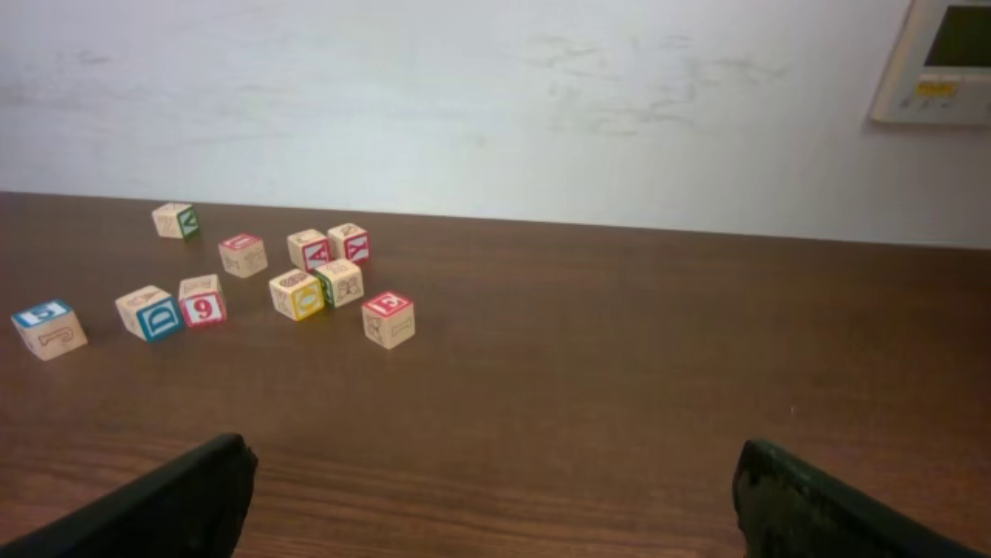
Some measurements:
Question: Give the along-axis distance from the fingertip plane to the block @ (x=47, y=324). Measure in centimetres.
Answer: about 24.8 centimetres

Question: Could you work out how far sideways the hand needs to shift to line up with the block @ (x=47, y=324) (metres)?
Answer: 0.332 metres left

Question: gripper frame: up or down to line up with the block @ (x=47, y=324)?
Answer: down

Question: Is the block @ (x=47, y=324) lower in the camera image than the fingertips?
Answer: no

